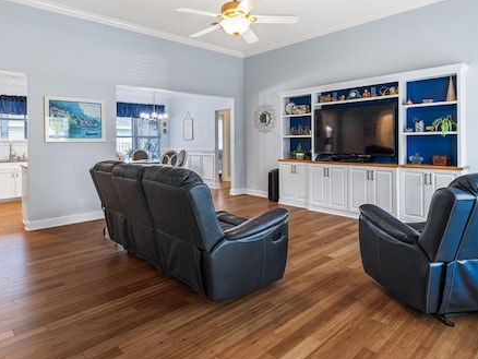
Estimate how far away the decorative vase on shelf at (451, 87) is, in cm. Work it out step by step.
Edge pixels: (451, 76), (451, 101)
True span ≈ 35.6 cm
Span in pixels = 101 - 76 = 25 px
Focal length ≈ 330 px
Distance = focal length × true span / span in pixels = 330 × 35.6 / 25 = 469.9 cm
